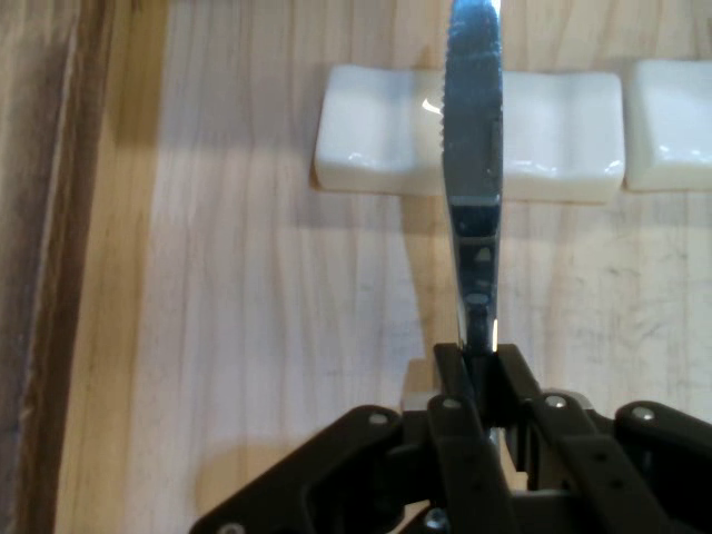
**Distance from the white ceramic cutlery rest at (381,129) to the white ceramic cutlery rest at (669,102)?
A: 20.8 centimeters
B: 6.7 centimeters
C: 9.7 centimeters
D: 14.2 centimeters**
C

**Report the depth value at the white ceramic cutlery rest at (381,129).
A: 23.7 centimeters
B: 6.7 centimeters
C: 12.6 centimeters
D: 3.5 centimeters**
A

